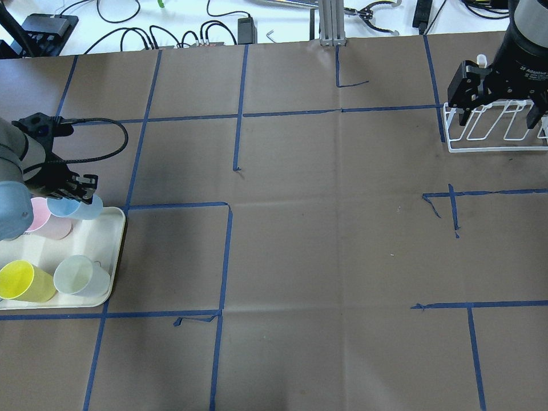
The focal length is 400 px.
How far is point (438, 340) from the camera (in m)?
0.75
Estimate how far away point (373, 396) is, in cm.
71.8
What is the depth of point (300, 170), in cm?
91.9
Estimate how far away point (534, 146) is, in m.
0.91
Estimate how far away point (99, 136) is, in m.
0.99
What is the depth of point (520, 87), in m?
0.44
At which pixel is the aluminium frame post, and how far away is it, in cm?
(331, 32), 102.9 cm
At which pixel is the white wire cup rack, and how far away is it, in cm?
(498, 127), 93.7 cm
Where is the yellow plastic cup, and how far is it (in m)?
(17, 279), 0.802 m
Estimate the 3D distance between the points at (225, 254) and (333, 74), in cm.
53.4
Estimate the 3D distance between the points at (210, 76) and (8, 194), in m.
0.66
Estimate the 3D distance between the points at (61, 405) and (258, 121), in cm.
70.6
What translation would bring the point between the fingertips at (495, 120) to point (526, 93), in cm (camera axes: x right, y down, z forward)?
0.2, -1.4, -8.6
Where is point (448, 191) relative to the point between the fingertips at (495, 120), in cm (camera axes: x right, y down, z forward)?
2.9, 8.8, 31.8
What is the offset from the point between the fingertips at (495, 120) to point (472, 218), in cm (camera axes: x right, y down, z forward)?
7.3, 14.7, 29.3
